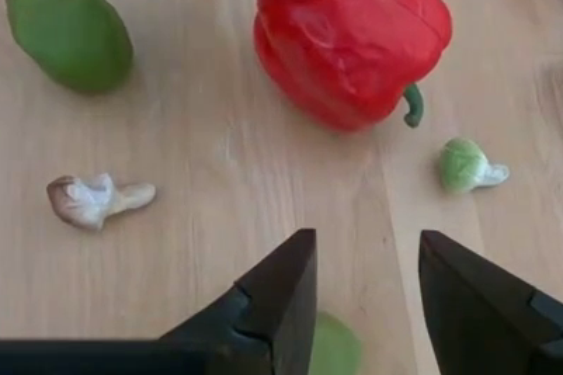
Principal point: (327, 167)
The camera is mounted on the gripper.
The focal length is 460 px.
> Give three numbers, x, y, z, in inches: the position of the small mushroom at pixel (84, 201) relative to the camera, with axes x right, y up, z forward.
[-3.9, -0.5, 7.1]
